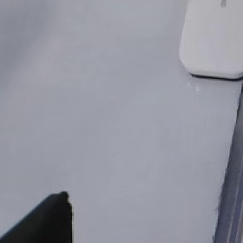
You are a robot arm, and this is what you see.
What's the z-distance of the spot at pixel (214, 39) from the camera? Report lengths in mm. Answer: Its depth is about 347 mm.
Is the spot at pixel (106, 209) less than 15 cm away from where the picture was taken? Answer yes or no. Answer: no
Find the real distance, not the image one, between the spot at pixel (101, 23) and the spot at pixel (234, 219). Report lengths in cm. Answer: It comes to 22.1 cm.
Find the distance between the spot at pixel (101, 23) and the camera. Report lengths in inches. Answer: Roughly 16.3 in from the viewpoint.
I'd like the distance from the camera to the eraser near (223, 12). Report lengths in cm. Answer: It's 35.5 cm away.
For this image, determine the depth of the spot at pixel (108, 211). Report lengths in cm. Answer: 34.4 cm, roughly.
